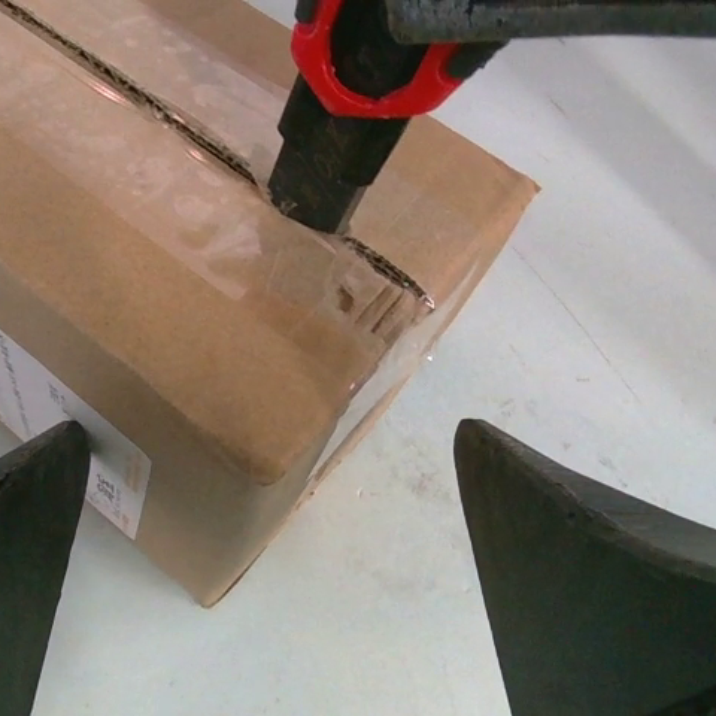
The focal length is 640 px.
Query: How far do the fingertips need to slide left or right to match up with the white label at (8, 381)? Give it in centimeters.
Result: About 6.4 cm to the left, I think.
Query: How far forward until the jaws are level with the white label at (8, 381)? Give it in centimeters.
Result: 1.4 cm or so.
